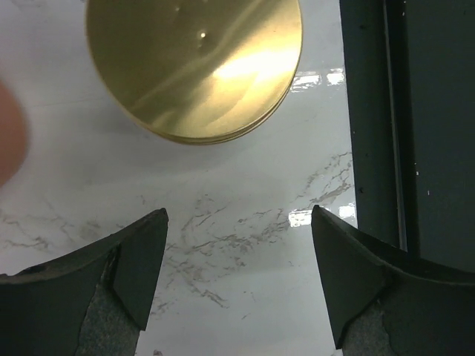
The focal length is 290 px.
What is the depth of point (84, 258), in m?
0.085
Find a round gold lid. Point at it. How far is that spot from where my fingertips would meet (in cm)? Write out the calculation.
Where the fingertips would meet: pixel (238, 215), depth ≈ 14.9 cm
Round gold lid: pixel (200, 70), depth ≈ 11.1 cm
Ahead = object depth - fingertip depth = 11.1 - 14.9 = -3.8 cm
Right of the fingertips ≈ -1.4 cm
Down from the fingertips ≈ -6.0 cm
Distance = √(ahead² + right² + down²) = √((-3.8)² + (-1.4)² + (-6.0)²) = 7.2 cm
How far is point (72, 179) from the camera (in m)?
0.175
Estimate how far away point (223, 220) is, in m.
0.184
